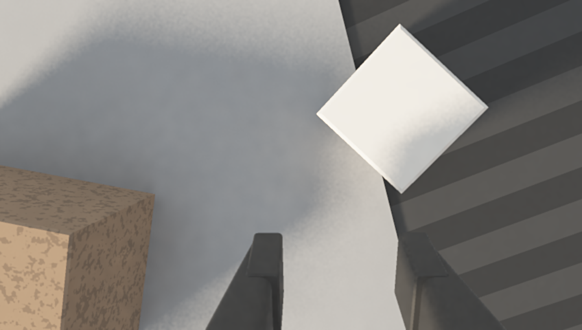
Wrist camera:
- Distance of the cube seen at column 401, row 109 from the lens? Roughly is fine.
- about 14 cm
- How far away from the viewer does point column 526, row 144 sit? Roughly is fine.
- about 18 cm
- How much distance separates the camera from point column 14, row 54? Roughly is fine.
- about 20 cm
